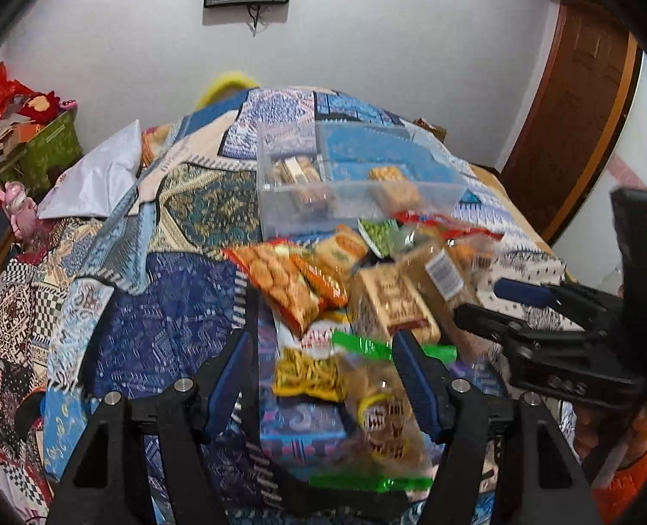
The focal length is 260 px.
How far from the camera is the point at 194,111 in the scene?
112.9cm

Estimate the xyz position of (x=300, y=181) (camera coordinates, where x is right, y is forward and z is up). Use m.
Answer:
(-0.030, 0.324, 0.104)

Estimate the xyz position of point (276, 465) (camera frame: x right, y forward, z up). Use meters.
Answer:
(-0.032, 0.139, -0.140)

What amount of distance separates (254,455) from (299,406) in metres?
0.050

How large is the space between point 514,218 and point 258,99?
598 mm

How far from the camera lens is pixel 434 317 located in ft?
0.593

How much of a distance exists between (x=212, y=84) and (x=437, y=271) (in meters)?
1.437

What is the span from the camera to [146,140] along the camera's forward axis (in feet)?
1.922

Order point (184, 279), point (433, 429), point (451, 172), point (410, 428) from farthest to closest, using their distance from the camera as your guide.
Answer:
point (451, 172) > point (184, 279) > point (410, 428) > point (433, 429)

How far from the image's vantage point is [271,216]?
0.265 metres

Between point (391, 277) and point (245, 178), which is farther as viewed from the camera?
point (245, 178)

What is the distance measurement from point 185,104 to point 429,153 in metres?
1.292

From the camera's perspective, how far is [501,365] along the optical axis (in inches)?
7.27

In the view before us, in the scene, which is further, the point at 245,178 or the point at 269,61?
the point at 269,61

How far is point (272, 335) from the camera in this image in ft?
0.675

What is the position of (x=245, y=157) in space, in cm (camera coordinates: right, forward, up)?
(-13.2, 40.8, 17.8)

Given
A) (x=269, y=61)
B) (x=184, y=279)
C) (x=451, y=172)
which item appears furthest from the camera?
(x=269, y=61)

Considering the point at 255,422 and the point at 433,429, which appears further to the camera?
the point at 255,422

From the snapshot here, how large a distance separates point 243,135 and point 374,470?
49.8 cm

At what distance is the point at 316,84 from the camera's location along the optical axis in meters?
1.195

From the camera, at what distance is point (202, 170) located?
365mm

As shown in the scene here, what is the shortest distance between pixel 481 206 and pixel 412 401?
398mm

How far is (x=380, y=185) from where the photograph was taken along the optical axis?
10.33 inches
